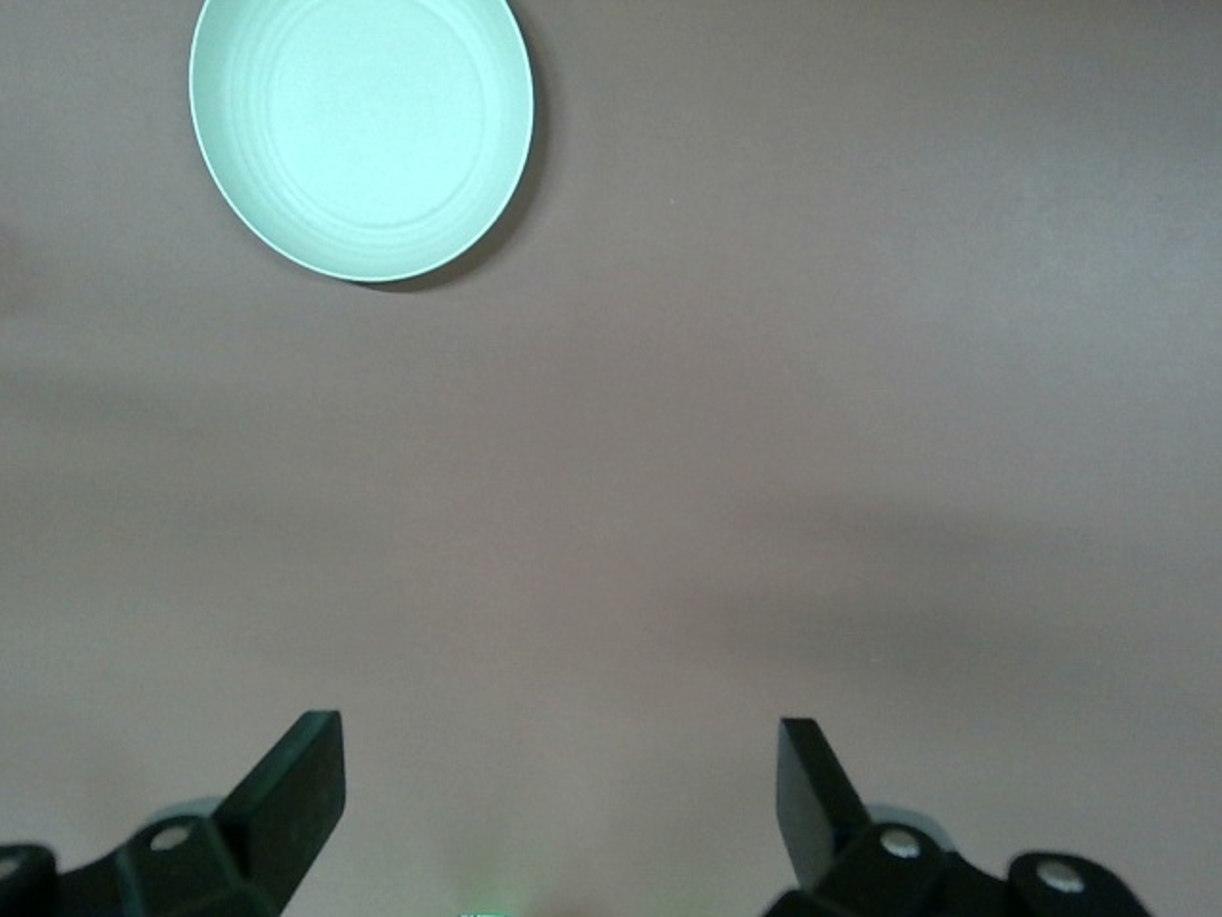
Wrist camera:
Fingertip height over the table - 39.0 cm
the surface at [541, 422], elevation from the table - 0.0 cm
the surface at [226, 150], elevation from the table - 2.0 cm
